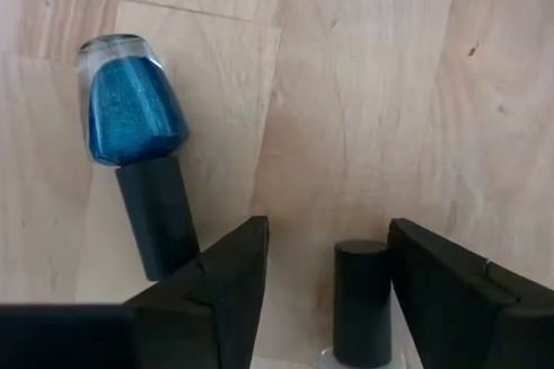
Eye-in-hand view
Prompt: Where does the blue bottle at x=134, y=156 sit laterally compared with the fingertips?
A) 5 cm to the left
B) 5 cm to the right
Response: A

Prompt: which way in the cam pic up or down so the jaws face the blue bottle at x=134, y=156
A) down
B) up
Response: B

